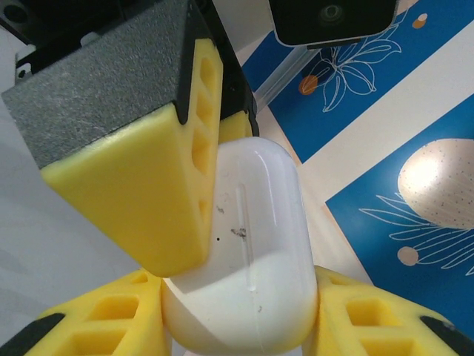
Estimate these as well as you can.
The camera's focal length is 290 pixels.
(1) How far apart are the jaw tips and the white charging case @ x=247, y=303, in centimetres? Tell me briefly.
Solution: 2.4 centimeters in a straight line.
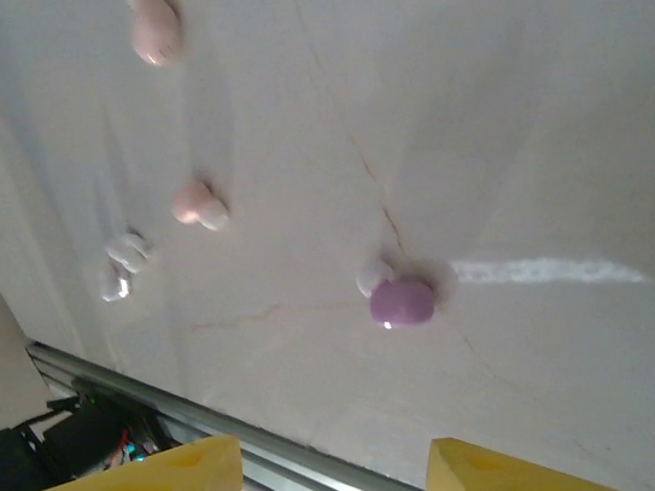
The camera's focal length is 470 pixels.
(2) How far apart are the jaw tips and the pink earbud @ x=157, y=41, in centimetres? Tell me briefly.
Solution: 15.2 centimeters in a straight line.
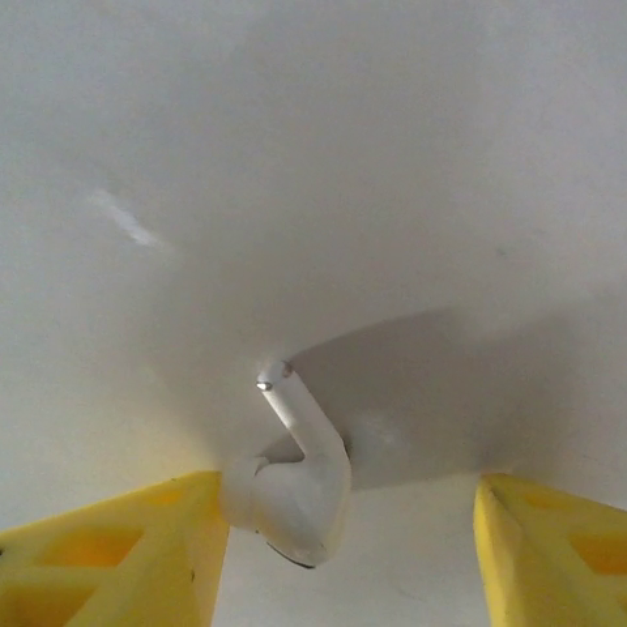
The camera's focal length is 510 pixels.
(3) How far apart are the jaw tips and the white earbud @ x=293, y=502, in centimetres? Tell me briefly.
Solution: 1.5 centimeters in a straight line.
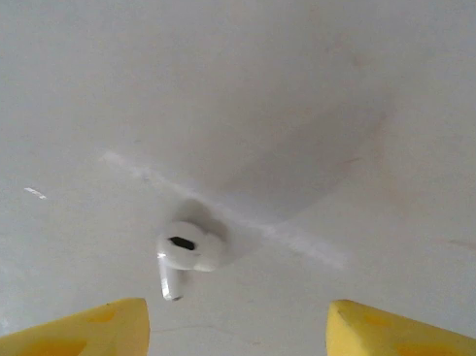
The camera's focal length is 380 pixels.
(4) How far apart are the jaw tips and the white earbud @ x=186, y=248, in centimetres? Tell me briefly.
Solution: 4.3 centimeters in a straight line.
